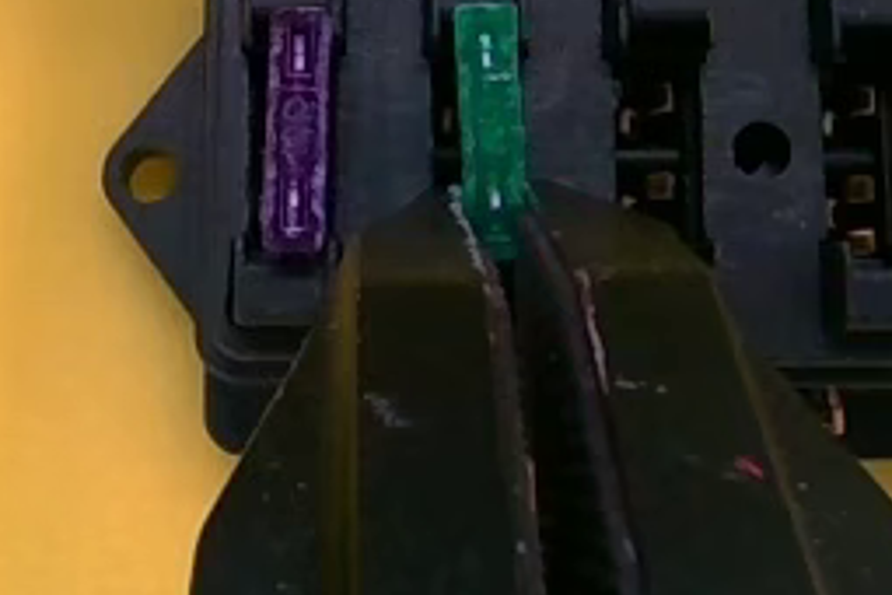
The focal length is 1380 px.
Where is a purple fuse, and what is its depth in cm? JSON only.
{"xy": [295, 85], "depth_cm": 10.8}
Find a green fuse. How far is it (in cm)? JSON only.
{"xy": [491, 99], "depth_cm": 10.7}
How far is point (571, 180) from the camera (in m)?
0.110
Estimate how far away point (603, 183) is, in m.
0.110
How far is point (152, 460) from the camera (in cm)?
13.0
